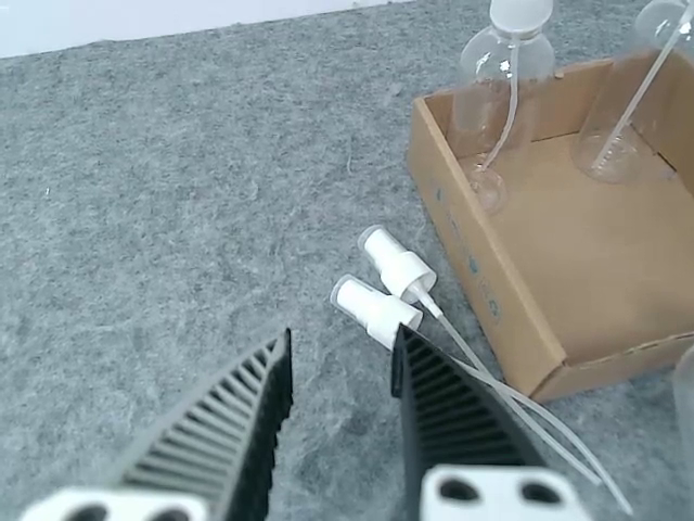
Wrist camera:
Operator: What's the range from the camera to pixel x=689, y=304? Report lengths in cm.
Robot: 23.0 cm
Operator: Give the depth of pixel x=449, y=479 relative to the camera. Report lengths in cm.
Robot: 7.6 cm
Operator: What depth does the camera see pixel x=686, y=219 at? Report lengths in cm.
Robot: 25.4 cm
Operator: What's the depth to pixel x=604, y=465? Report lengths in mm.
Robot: 194 mm
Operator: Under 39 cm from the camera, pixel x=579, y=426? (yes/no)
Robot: yes
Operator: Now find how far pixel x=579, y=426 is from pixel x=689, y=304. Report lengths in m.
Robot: 0.085 m
